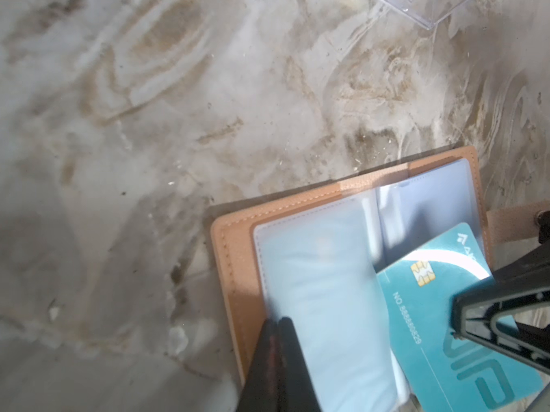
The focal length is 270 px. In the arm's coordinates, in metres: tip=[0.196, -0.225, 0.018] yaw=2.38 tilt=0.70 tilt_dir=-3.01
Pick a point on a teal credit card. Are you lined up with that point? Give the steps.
Teal credit card: at (462, 377)
Where the gripper would land if lowered vertically: (260, 325)
Error right in the picture ≈ 0.093 m
Error up in the picture ≈ -0.033 m
Picture right, in the arm's axes = (cos(yaw), sin(yaw)) = (cos(2.38), sin(2.38)) = (-0.724, 0.690)
Picture up, in the arm's axes = (-sin(yaw), cos(yaw)) = (-0.690, -0.724)
Move = error right · picture right + error up · picture up = 0.093 · (-0.724, 0.690) + (-0.033) · (-0.690, -0.724) = (-0.045, 0.088) m
Target = tip + move = (0.196, -0.225) + (-0.045, 0.088) = (0.151, -0.137) m
Distance to move = √((-0.045)² + 0.088²) = 0.099 m
Lined up (within 0.02 m)? 0.099 ≥ 0.02, so no
